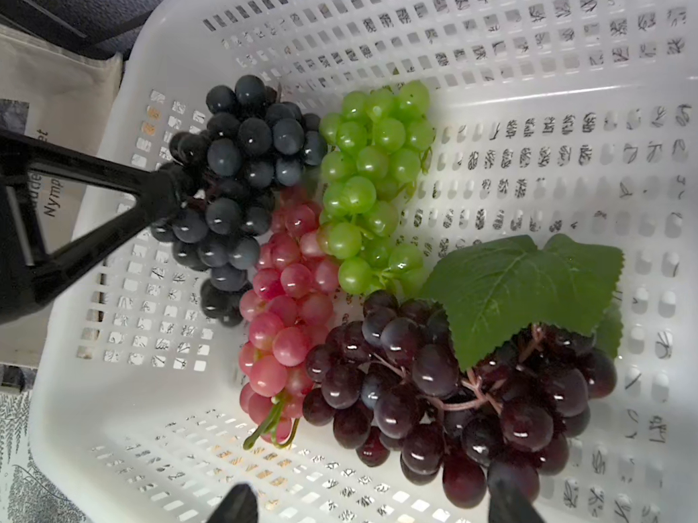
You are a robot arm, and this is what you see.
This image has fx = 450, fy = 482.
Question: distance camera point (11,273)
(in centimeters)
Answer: 15

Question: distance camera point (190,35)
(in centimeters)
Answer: 29

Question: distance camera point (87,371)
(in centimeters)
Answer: 27

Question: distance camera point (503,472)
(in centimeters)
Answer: 16

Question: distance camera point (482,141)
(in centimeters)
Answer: 25

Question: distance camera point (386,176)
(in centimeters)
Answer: 25

